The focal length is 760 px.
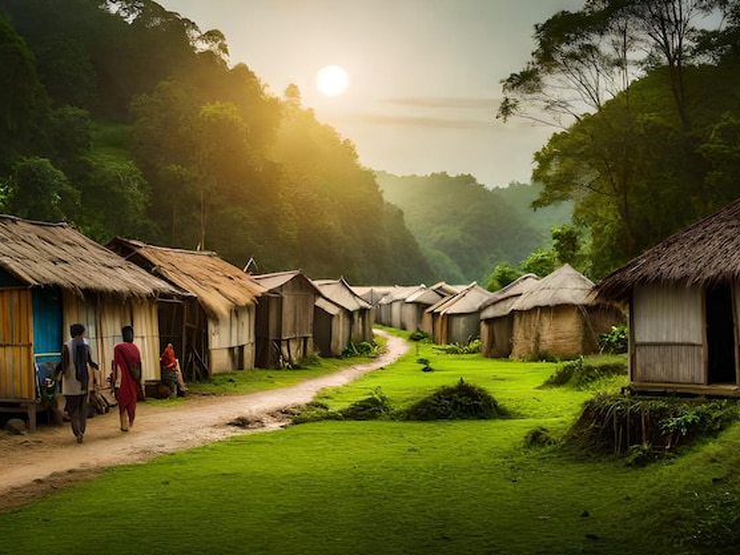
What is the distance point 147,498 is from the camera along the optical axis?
8.96 m

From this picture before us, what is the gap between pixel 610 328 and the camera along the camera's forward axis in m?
30.6

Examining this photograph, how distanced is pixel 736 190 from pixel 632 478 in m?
23.5

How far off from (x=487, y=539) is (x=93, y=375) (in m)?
10.5

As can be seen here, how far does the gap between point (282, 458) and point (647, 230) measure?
29.0m

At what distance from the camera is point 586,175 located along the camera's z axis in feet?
133

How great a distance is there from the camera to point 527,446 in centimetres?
1204

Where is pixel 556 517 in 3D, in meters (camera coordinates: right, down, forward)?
(2.02, 2.58, 8.19)

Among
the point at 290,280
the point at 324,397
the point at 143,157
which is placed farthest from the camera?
the point at 143,157

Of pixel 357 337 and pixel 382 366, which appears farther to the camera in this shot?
pixel 357 337

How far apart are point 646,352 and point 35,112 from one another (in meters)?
55.8

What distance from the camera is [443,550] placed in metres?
7.11

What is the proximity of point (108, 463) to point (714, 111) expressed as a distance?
32492 millimetres

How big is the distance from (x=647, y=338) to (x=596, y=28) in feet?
87.0

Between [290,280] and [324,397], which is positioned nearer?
[324,397]

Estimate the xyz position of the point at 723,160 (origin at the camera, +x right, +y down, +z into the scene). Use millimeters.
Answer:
(13912, -4611, 29947)

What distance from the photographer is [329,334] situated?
3420 centimetres

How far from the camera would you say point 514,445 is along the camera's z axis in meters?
12.4

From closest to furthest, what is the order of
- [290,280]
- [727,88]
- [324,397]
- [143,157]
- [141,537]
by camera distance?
1. [141,537]
2. [324,397]
3. [290,280]
4. [727,88]
5. [143,157]

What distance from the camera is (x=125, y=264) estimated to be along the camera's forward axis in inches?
758

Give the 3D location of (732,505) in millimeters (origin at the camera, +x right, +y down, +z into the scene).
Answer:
(3676, 2308, 7711)

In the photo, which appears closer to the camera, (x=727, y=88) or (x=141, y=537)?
(x=141, y=537)

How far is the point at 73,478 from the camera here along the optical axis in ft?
33.1
